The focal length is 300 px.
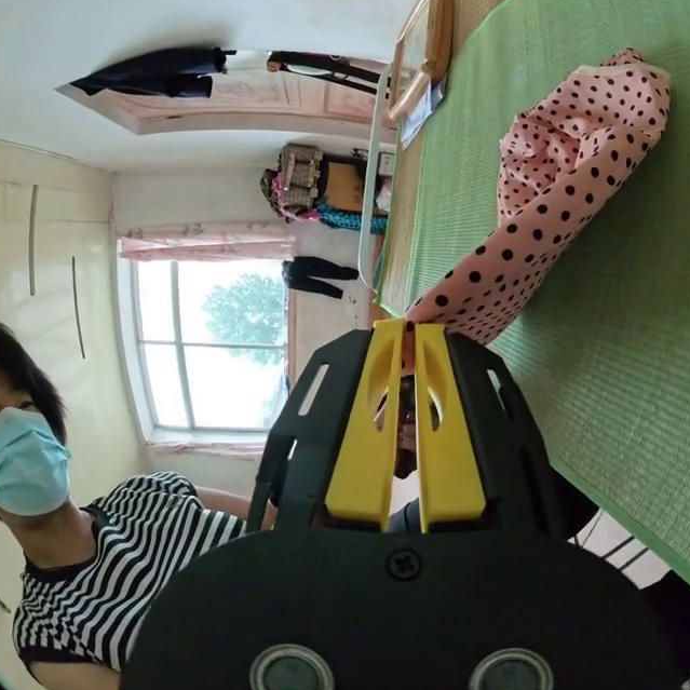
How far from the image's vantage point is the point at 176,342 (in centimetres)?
408.0

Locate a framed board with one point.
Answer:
(423, 48)

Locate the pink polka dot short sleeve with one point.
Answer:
(575,161)

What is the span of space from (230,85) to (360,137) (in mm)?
1122

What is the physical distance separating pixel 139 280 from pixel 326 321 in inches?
105.73

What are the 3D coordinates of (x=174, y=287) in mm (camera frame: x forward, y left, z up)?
(3764, 2305, 729)

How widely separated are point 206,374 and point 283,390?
3.858 ft

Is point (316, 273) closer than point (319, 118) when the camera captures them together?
No

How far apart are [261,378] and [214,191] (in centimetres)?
259.0

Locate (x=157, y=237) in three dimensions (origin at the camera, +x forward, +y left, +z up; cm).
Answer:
(320.0, 229.4, 123.3)

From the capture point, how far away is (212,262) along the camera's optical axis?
354.0 cm

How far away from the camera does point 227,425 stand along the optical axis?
472.7 cm

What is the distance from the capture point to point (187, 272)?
3.715 meters

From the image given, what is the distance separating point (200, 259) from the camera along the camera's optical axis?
3.458 meters

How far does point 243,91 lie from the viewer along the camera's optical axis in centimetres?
157.9

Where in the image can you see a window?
[207, 340]

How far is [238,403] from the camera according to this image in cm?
459.1

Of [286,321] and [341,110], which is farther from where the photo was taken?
[286,321]

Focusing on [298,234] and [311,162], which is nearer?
[311,162]

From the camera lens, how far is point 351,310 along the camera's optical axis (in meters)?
4.136
